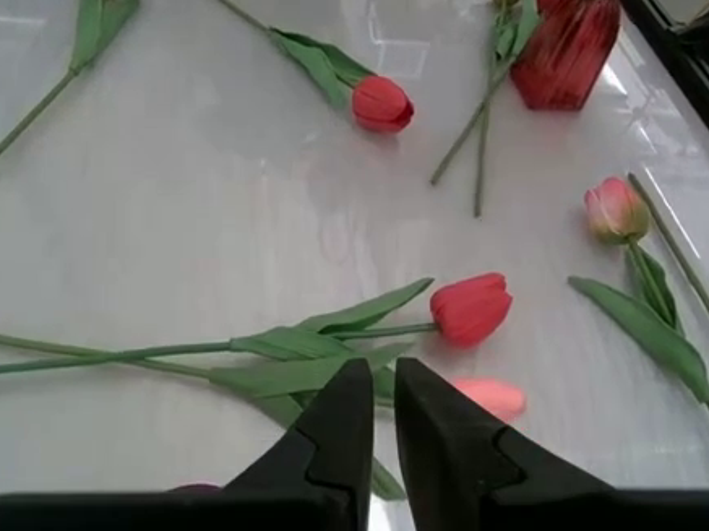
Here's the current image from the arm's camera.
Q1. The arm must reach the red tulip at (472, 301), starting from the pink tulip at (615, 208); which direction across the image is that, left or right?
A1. left

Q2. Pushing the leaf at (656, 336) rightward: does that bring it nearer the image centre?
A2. no

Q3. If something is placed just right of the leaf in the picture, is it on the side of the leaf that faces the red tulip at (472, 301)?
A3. no

